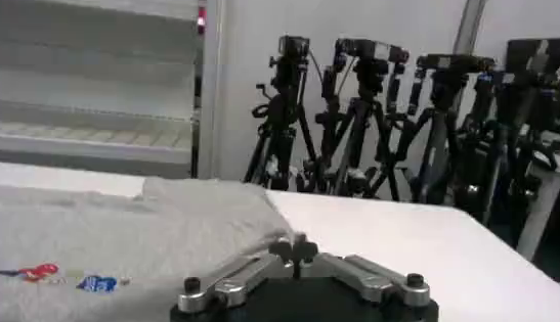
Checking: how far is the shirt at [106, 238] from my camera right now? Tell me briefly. 0.367 meters or so.
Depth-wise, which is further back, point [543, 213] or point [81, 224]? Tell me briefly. It's point [543, 213].
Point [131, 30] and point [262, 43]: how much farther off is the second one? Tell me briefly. By about 0.232 meters.
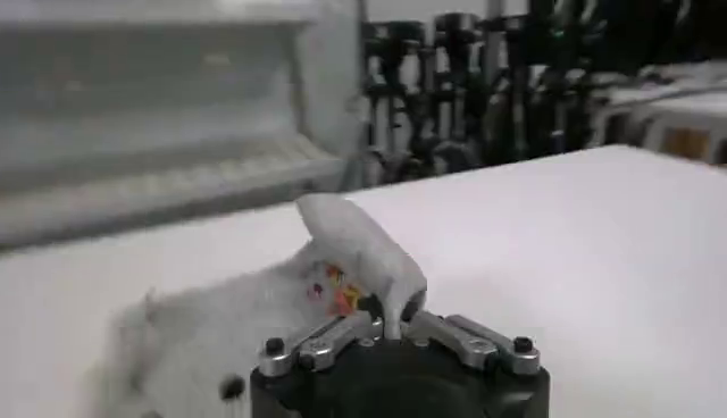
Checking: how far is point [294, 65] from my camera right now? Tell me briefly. 1.171 meters or so.
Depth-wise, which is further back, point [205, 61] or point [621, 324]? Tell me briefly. It's point [205, 61].
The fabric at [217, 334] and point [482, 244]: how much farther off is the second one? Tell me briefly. By about 0.132 meters.
